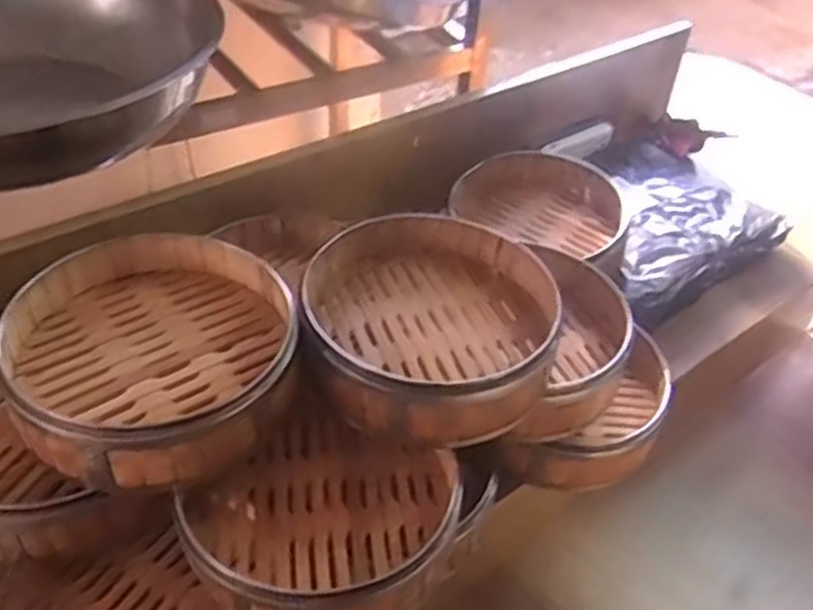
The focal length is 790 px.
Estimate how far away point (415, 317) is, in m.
0.637
